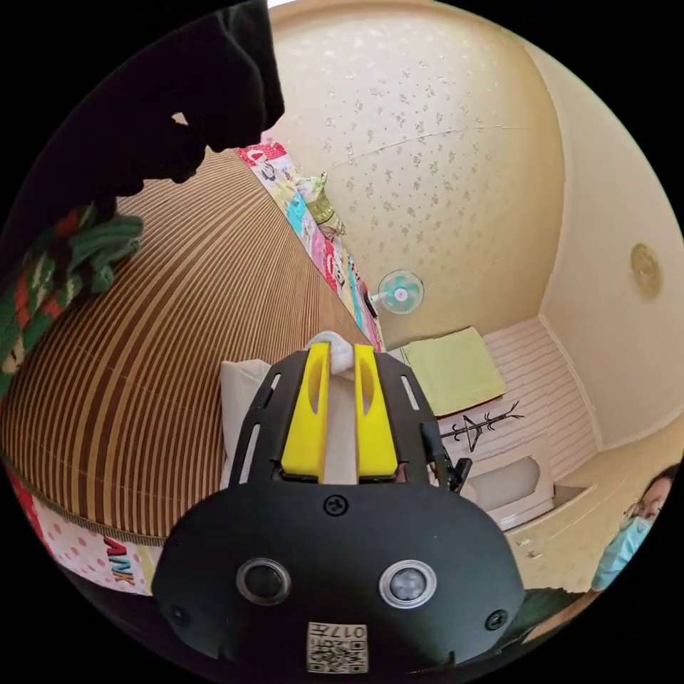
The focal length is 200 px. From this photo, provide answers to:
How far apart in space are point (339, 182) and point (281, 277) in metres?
1.17

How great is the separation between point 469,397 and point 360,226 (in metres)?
2.12

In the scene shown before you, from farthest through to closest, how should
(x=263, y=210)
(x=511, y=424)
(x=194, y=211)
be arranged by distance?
(x=511, y=424) > (x=263, y=210) > (x=194, y=211)

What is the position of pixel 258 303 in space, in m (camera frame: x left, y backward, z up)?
(0.182, -0.389, 0.096)

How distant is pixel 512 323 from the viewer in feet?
7.99

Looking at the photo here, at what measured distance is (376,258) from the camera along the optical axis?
5.505 ft

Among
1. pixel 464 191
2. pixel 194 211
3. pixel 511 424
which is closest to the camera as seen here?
pixel 194 211

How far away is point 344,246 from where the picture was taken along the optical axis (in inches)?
60.81

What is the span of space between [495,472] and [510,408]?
795mm

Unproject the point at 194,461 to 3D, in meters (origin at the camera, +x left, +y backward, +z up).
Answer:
(0.172, -0.167, -0.128)

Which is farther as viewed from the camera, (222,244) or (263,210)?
(263,210)

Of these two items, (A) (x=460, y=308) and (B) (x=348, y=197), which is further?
(A) (x=460, y=308)

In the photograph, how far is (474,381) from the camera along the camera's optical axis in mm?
2103

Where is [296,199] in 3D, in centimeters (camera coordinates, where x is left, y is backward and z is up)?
(26.1, -88.0, 80.3)

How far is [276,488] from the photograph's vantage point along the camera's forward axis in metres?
0.05

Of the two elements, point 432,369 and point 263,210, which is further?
point 432,369

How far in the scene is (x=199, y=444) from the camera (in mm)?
184

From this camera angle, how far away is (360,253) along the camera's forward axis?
1626mm

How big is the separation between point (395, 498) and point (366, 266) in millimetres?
1878

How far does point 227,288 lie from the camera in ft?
1.02

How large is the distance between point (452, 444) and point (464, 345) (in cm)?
126.3

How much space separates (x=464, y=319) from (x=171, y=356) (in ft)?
9.28

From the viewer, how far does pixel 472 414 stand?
6.908 ft
